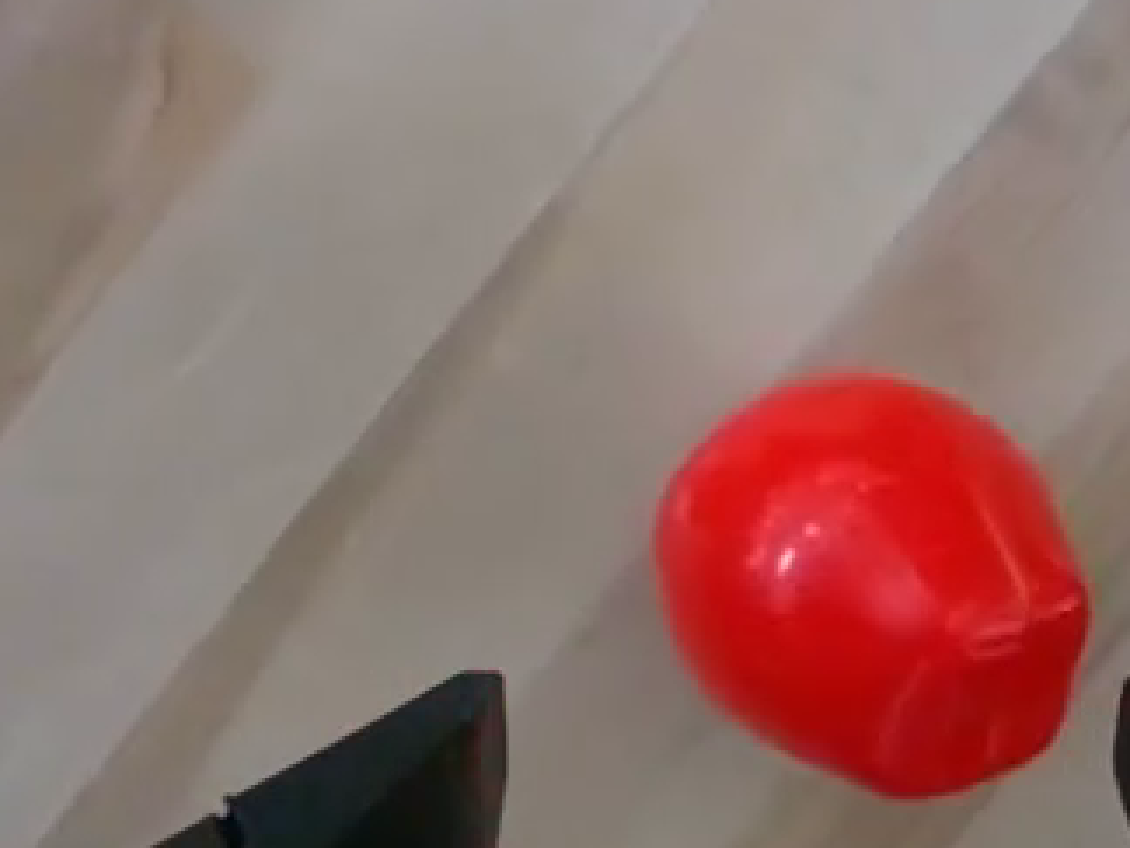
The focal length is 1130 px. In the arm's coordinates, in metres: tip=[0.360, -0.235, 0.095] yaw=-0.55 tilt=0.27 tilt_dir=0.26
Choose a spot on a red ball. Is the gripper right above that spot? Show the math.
Red ball: pixel (870, 584)
Spot straight below the gripper: (744, 634)
Gap right in the image ≈ 0.014 m
Gap up in the image ≈ 0.008 m
Image right, in the arm's axes = (cos(yaw), sin(yaw)) = (cos(-0.55), sin(-0.55)) = (0.853, -0.523)
Image up, in the arm's axes = (-sin(yaw), cos(yaw)) = (0.523, 0.853)
Move = gap right · image right + gap up · image up = 0.014 · (0.853, -0.523) + 0.008 · (0.523, 0.853) = (0.016, 0.000) m
New position = tip + move = (0.360, -0.235) + (0.016, 0.000) = (0.376, -0.235) m
Length of the move = √(0.016² + 0.000²) = 0.016 m
Lined up (within 0.02 m)? 0.016 < 0.02, so yes
